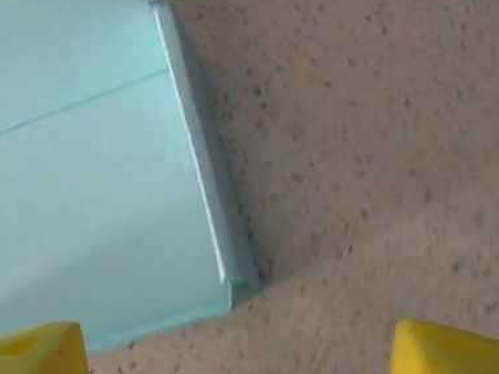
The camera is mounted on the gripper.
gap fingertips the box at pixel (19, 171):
6 inches
